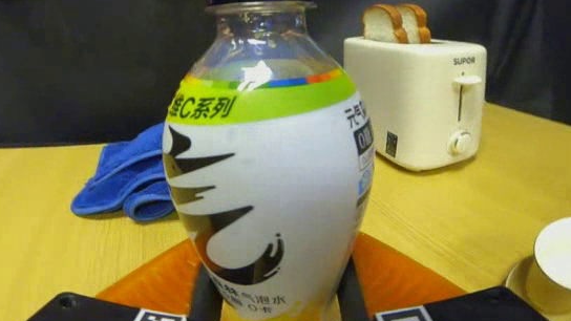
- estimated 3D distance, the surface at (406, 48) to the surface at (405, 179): 7 inches
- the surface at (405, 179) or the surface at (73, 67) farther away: The surface at (73, 67)
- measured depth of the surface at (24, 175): 15 inches
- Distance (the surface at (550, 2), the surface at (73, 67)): 50 inches
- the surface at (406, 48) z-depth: 15 inches
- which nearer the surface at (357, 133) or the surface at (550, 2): The surface at (357, 133)
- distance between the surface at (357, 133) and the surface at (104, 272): 10 inches
